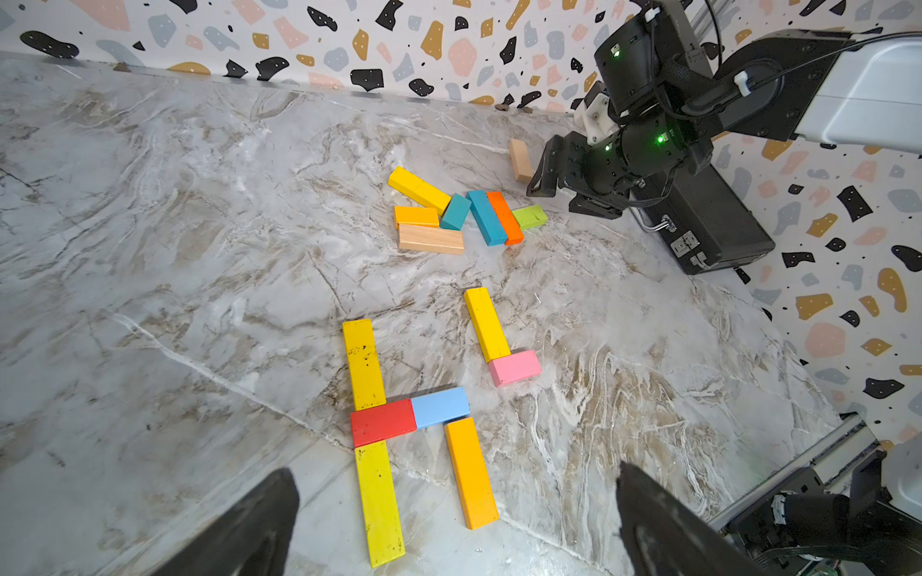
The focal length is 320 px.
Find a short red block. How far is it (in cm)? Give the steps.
Location: (389, 421)
Endpoints: (352, 430), (414, 414)
Size in pixels = sqrt((414 - 352)**2 + (430 - 414)**2) = 64 px
Physical size ~ 5.9 cm
Depth = focal length * physical size / size in pixels = 320 * 5.9 / 64 = 29.5 cm
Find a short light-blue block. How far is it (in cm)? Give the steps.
Location: (443, 406)
Endpoints: (414, 414), (467, 401)
Size in pixels = sqrt((467 - 414)**2 + (414 - 401)**2) = 55 px
Physical size ~ 5.8 cm
Depth = focal length * physical size / size in pixels = 320 * 5.8 / 55 = 33.7 cm
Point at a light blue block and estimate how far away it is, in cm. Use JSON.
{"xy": [459, 207], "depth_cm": 47.4}
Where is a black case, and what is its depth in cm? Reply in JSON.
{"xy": [718, 238], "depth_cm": 55.2}
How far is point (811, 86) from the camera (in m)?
0.221
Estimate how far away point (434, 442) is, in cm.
33.3
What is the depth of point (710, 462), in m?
0.424
